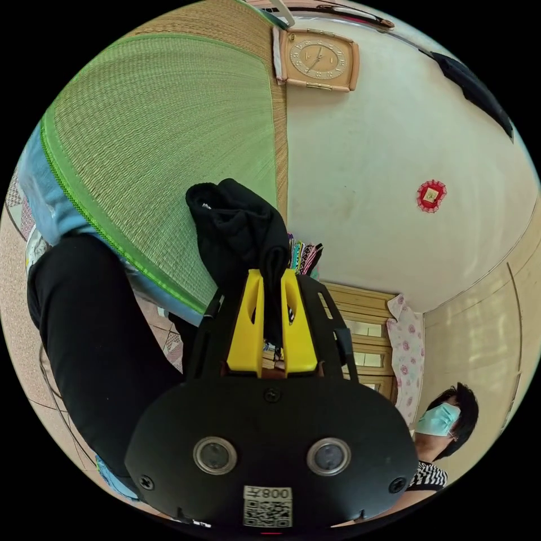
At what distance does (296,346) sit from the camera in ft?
0.230

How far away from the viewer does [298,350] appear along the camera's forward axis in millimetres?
69

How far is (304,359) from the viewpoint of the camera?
0.065m

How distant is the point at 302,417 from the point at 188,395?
4.2 cm

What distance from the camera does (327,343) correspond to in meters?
0.071

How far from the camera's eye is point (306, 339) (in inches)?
2.87

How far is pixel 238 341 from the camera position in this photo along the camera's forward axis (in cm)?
7.2

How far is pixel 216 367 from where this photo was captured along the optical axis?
6.0 centimetres

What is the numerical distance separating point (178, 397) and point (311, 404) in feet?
0.163

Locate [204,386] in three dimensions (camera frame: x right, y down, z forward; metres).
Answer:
(-0.027, 0.042, 0.049)

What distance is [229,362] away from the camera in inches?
2.48

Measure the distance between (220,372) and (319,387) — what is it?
4.1cm

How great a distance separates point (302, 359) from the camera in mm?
65

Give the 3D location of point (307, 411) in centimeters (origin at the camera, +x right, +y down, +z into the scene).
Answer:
(1.2, 4.6, 4.2)

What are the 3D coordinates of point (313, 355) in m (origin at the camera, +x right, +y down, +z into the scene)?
(0.018, 0.036, 0.066)
